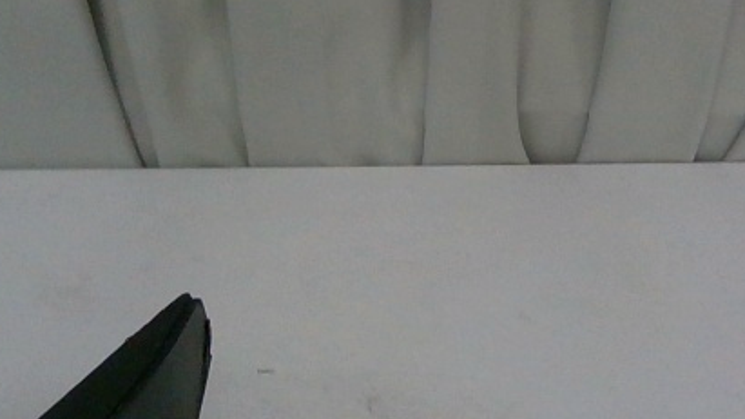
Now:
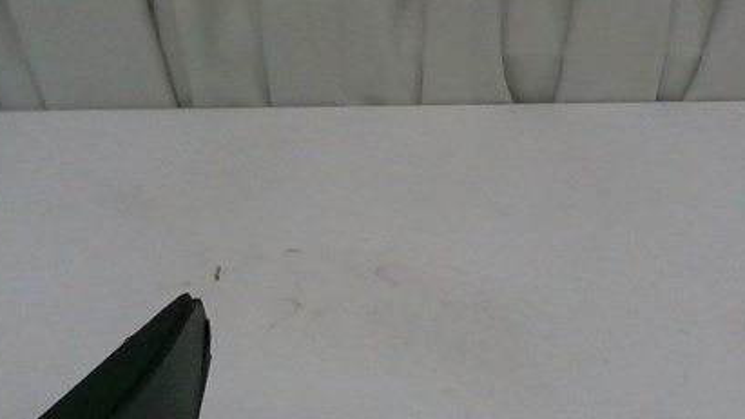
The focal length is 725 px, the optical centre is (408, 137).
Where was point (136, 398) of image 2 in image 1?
on the gripper
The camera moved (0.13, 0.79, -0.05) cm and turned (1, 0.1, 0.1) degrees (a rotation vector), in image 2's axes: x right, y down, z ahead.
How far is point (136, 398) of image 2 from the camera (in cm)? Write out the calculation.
Same point in image 1: it moves with the camera, so can't triangulate
Depth ~ 7.9 cm
